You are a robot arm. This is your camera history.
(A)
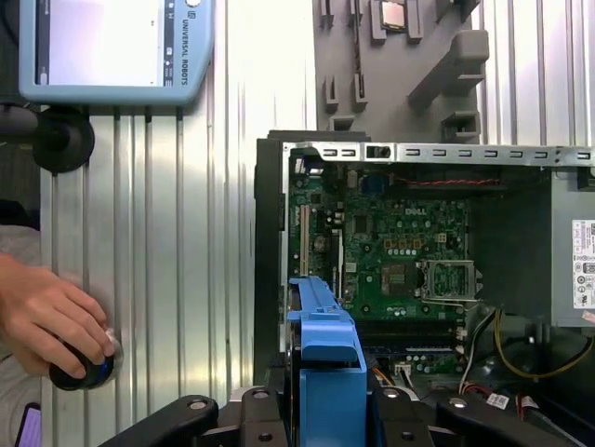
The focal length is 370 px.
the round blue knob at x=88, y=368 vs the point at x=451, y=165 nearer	The point at x=451, y=165
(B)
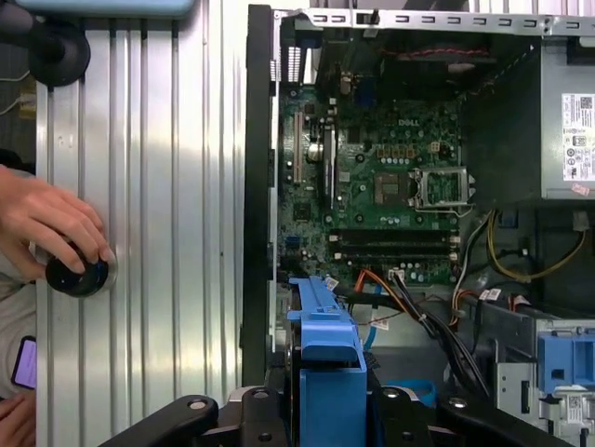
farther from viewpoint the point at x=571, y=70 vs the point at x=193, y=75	The point at x=193, y=75
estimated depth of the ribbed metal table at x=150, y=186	0.471 m
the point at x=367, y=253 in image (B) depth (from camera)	0.448 m
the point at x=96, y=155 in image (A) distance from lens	0.470 m
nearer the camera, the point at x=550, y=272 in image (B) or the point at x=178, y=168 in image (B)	The point at x=550, y=272 in image (B)
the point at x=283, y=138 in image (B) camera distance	0.449 m
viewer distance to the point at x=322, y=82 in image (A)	0.472 m
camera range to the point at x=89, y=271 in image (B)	0.421 m
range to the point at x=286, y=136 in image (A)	0.322 m
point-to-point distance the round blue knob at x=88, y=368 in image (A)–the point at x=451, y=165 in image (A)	0.433 m
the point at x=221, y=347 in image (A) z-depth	0.468 m
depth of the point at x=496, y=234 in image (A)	0.406 m
